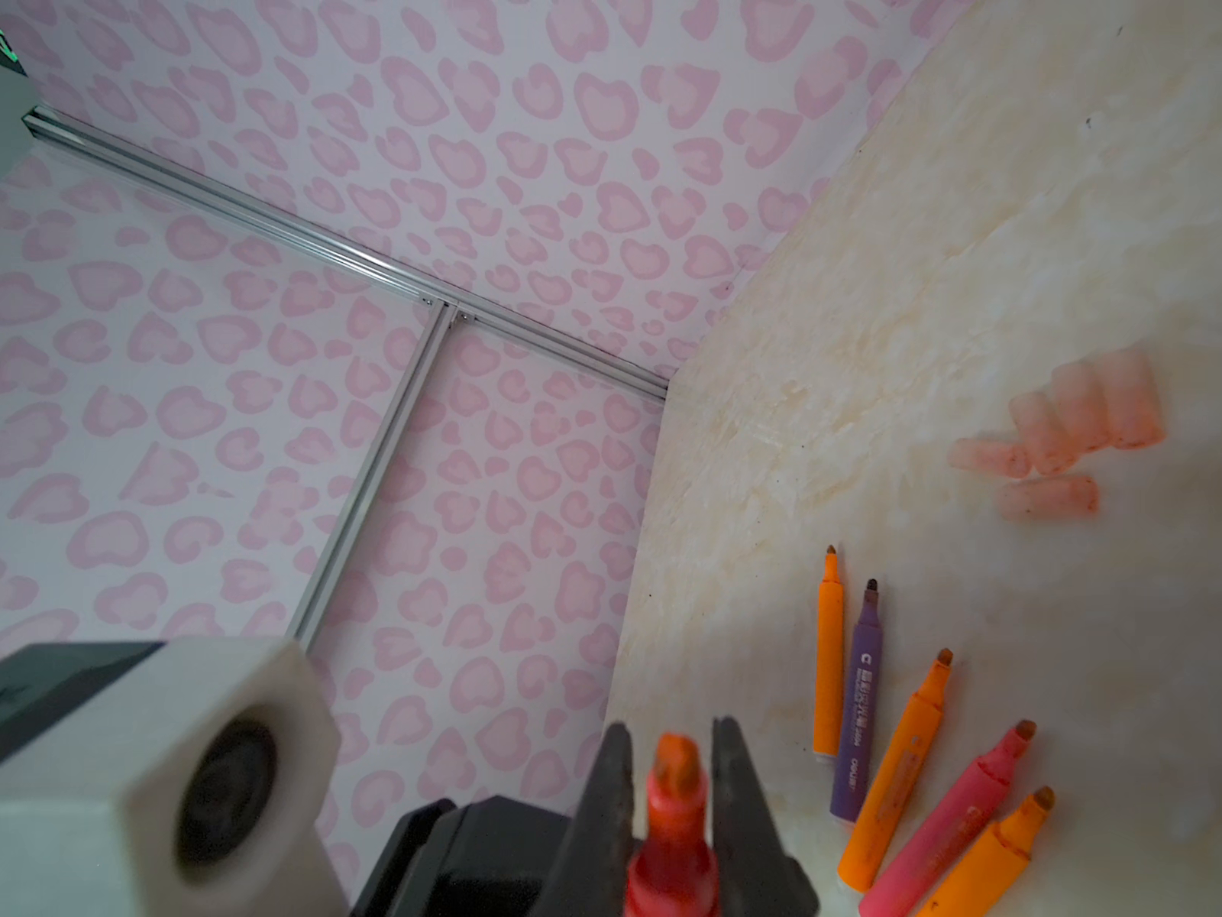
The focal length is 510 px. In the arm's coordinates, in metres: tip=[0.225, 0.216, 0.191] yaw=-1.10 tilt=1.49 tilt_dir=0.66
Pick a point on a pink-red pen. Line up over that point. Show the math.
Pink-red pen: pixel (671, 849)
Spot straight below the gripper: (660, 754)
Offset right in the image ~ 0.006 m
Offset up in the image ~ -0.015 m
Image right, in the arm's axes = (cos(yaw), sin(yaw)) = (cos(-1.10), sin(-1.10)) = (0.454, -0.891)
Image up, in the arm's axes = (-sin(yaw), cos(yaw)) = (0.891, 0.454)
Move = offset right * image right + offset up * image up = 0.006 * (0.454, -0.891) + (-0.015) * (0.891, 0.454) = (-0.011, -0.012) m
New position = tip + move = (0.225, 0.216) + (-0.011, -0.012) = (0.214, 0.204) m
Distance to move = sqrt((-0.011)**2 + (-0.012)**2) = 0.016 m
Lined up already (within 0.02 m)? 0.016 < 0.02, so yes
